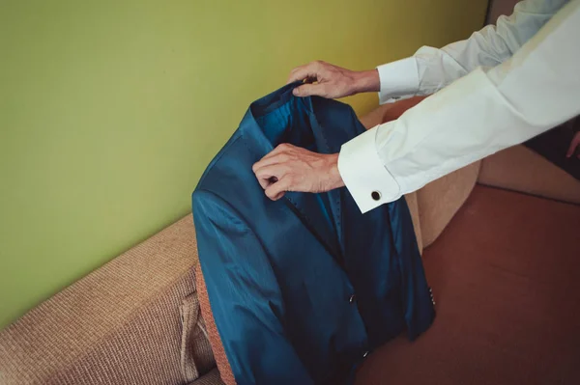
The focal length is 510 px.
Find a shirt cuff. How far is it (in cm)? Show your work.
Location: (366, 173)
Edges: (353, 139), (379, 205)
Size in the image = sqrt((379 - 353)^2 + (205 - 139)^2) = 71 px
Real size ≈ 9.5 cm
Distance from the camera = focal length * real size / size in the image = 510 * 9.5 / 71 = 68.2 cm
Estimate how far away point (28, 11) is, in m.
0.64
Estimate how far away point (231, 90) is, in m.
0.91
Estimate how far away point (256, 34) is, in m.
0.93
